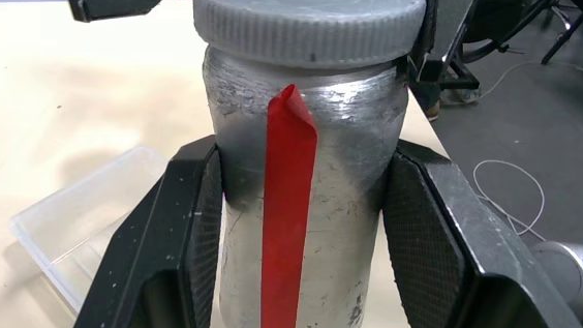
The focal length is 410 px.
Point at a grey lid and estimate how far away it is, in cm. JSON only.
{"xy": [296, 13], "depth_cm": 6.6}
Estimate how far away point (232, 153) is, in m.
0.084
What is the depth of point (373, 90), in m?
0.075
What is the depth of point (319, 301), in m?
0.094
